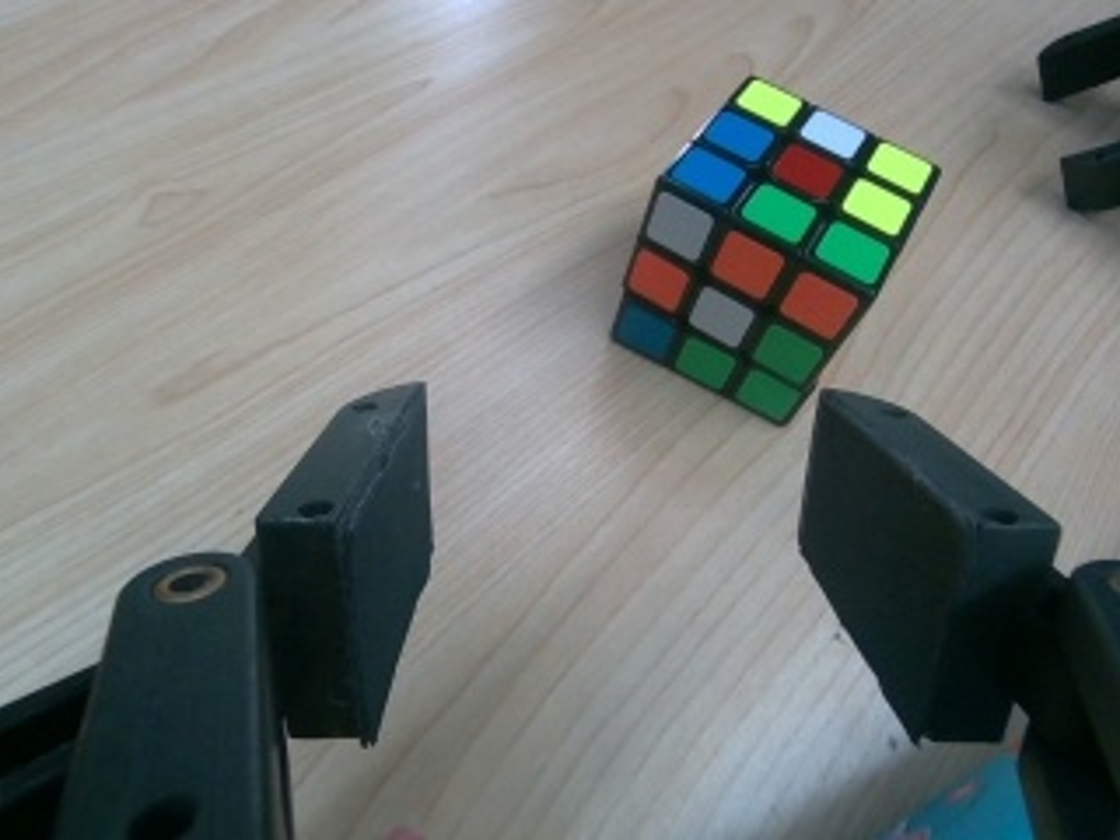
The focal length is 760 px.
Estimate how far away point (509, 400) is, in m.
0.204
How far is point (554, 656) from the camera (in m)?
0.170
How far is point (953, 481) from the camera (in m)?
0.077
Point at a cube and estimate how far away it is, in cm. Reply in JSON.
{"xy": [789, 197], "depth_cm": 17.6}
